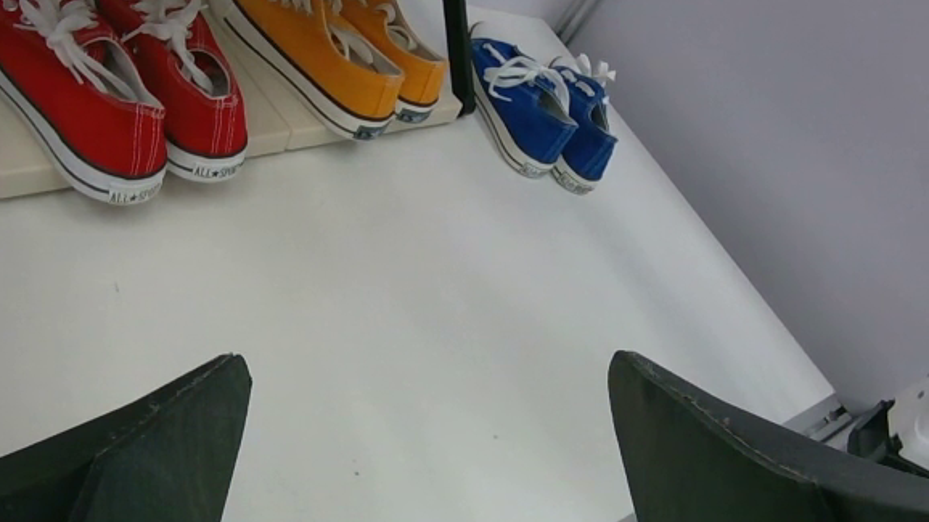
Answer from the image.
How far should the jaws open to grab the outer blue shoe @ (523, 98) in cm? Roughly is fine. Reply in plain English.

Side to side, the width of the outer blue shoe @ (523, 98) is about 10 centimeters.

Give me the depth of the placed blue shoe @ (584, 159). In cm, please. Roughly is fine. Reply in plain English.

The distance between the lens and the placed blue shoe @ (584, 159) is 72 centimeters.

What's the depth to the outer blue shoe @ (523, 98) in cm? Roughly is fine. Reply in plain English.

The outer blue shoe @ (523, 98) is at a depth of 72 centimeters.

